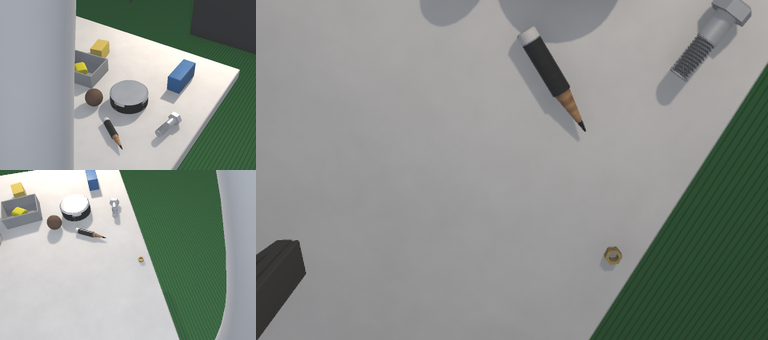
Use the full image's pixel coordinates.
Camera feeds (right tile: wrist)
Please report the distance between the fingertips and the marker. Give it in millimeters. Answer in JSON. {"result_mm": 272}
